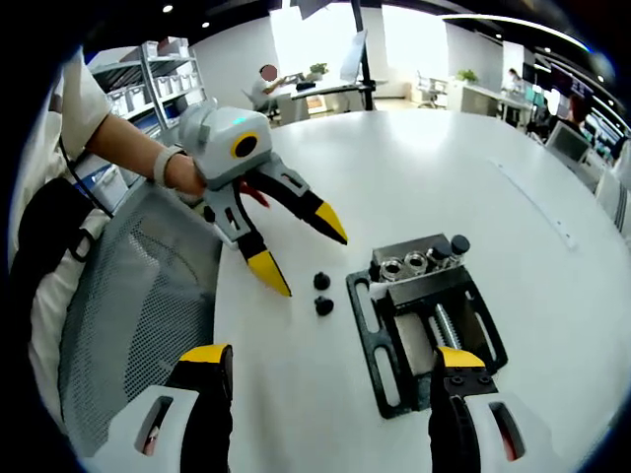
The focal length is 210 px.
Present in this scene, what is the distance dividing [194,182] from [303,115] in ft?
8.368

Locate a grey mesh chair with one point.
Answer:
[127, 324]

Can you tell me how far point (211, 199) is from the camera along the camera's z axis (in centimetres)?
17.6

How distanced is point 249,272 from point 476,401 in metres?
0.261

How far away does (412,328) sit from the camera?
160mm

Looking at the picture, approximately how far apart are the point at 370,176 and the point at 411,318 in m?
0.265

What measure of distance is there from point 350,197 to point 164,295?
0.311 metres

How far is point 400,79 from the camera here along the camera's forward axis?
10.804 feet

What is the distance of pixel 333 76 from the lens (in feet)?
7.870

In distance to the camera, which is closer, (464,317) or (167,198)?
(464,317)

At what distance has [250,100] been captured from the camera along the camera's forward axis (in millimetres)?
2607

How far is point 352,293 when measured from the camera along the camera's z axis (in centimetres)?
21.2

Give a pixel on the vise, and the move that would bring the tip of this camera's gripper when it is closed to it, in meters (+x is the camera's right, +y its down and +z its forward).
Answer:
(424, 316), offset (0.083, -0.003, 0.041)

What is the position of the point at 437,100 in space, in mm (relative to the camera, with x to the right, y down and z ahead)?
(2395, -3292, 3187)

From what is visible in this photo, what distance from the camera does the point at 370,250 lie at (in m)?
0.249

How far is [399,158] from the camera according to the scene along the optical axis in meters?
0.384

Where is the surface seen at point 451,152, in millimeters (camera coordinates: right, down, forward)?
(295, -236, 394)

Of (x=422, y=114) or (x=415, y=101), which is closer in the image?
(x=422, y=114)

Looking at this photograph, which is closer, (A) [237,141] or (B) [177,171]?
(A) [237,141]
